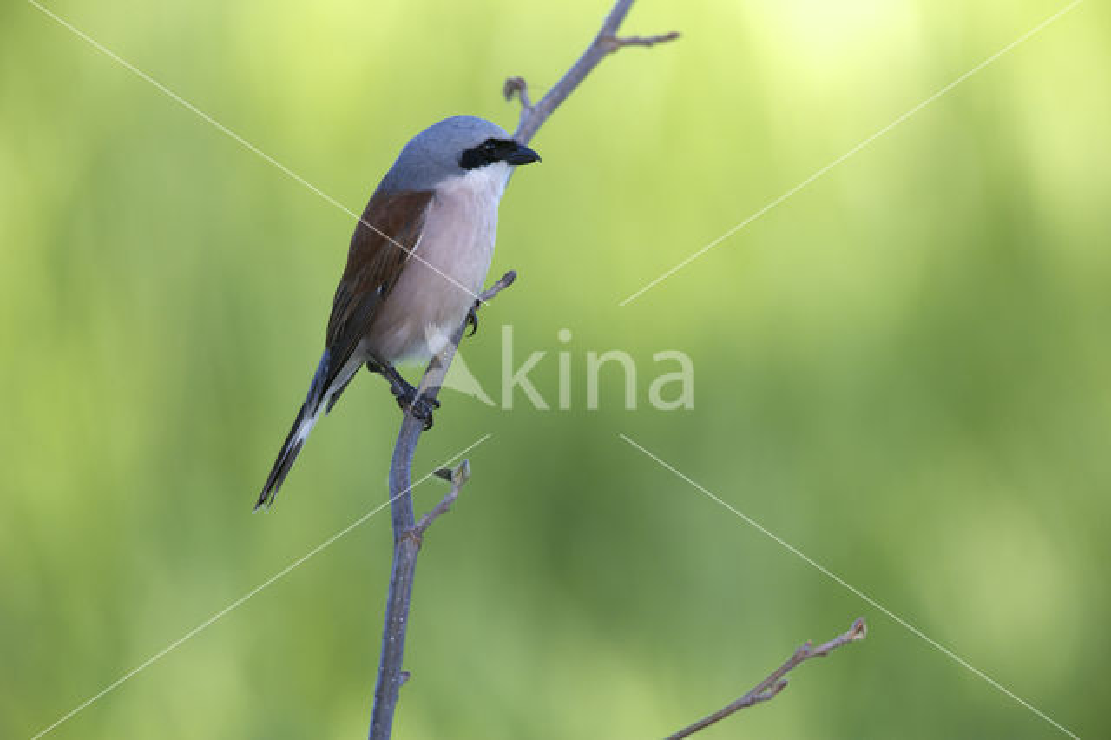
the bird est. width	0.051 meters
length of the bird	0.160 meters
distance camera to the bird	0.593 meters
